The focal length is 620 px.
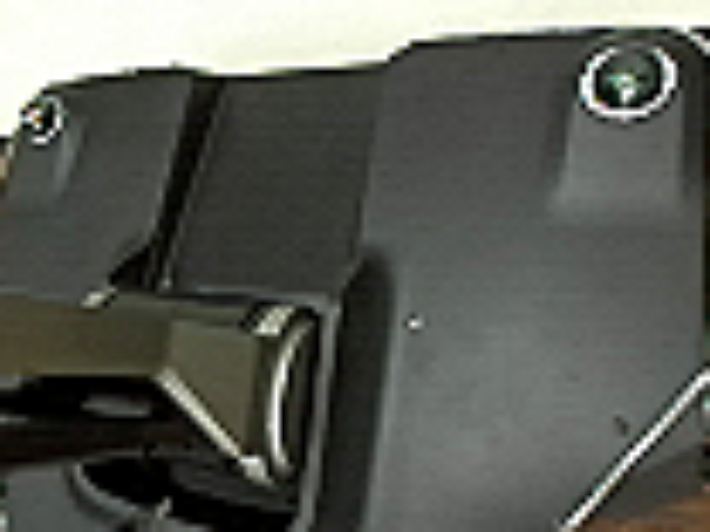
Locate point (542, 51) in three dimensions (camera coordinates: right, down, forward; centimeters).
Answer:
(13.4, -15.7, 47.3)

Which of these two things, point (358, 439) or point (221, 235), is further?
point (221, 235)

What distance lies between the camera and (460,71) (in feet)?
1.597

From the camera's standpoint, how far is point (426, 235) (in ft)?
1.497

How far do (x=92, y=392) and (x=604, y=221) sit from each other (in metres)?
0.337

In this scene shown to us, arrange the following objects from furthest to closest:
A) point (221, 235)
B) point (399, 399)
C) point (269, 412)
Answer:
1. point (221, 235)
2. point (399, 399)
3. point (269, 412)

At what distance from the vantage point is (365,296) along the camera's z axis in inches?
17.47

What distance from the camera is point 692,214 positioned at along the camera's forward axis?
41.9 centimetres

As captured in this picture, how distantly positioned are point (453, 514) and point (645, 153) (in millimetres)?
266

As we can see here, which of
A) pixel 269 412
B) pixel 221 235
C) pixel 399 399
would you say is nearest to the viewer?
pixel 269 412

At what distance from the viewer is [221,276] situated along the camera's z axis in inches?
20.82

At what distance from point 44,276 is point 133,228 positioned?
0.349 ft

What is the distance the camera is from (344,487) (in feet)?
1.343

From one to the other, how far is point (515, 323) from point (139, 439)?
0.253 metres

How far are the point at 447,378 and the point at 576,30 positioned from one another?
266 millimetres

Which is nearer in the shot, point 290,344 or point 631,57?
point 290,344

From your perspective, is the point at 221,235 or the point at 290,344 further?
the point at 221,235

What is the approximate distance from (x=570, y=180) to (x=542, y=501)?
0.210 metres

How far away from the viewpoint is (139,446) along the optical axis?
29.9cm

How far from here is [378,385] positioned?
0.429 m

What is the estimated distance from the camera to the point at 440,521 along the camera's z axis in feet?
1.301

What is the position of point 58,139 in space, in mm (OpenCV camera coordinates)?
(-307, -132, 603)

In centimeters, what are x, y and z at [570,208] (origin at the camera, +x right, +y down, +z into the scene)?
(14.2, -3.9, 44.0)
